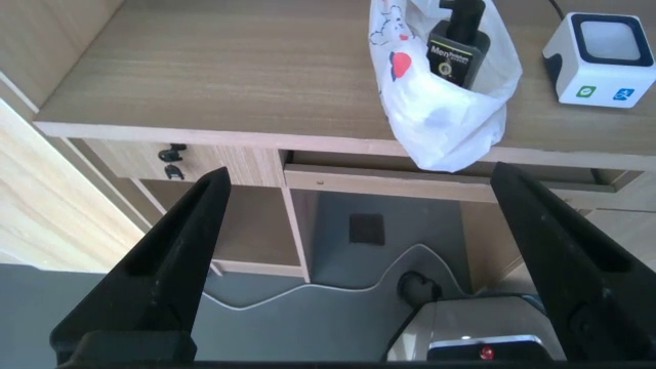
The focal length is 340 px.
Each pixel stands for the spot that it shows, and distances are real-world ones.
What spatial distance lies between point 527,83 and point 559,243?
472 millimetres

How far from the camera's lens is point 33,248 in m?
0.90

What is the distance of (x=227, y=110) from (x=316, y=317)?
71.6 cm

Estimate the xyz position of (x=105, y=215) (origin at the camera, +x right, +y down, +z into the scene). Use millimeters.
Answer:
(-444, 41, 672)

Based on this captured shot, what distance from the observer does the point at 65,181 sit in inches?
22.36

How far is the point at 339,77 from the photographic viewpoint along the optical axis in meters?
0.48

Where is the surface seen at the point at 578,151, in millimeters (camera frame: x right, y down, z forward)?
(307, -54, 406)

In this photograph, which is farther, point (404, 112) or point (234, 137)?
point (234, 137)

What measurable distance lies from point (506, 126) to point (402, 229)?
0.71 meters

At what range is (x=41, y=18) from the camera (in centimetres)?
44.6

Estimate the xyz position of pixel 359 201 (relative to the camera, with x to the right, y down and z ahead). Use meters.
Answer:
(0.113, 0.024, 1.170)

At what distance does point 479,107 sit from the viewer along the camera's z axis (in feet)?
1.09

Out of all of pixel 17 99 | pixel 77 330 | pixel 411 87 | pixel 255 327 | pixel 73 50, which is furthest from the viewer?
pixel 255 327

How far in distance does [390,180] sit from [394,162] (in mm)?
29

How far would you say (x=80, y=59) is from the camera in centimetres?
50.3

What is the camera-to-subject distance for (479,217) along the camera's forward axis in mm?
980

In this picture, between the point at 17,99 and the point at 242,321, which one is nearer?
the point at 17,99

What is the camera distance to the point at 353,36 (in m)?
0.53

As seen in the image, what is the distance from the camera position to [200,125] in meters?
0.43

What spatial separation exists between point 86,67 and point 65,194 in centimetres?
25.1

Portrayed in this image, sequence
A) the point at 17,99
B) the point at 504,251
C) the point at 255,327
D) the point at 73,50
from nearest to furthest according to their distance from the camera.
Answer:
the point at 17,99 → the point at 73,50 → the point at 504,251 → the point at 255,327

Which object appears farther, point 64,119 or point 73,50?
point 73,50

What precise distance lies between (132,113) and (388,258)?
82.6cm
